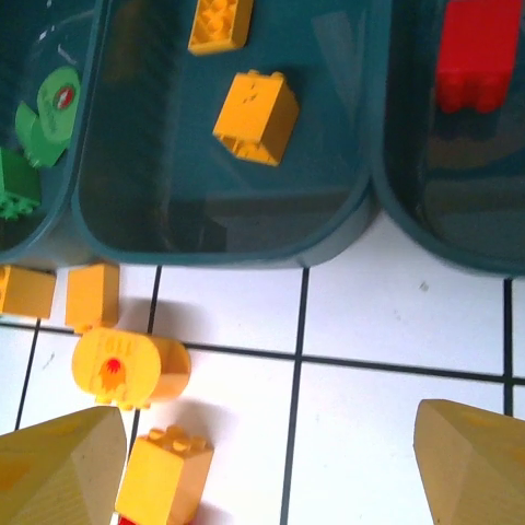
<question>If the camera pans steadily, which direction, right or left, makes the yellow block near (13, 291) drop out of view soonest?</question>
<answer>right</answer>
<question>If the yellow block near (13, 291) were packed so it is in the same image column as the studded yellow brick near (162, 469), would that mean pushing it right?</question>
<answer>yes</answer>
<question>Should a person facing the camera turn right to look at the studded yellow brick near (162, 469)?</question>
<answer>yes</answer>
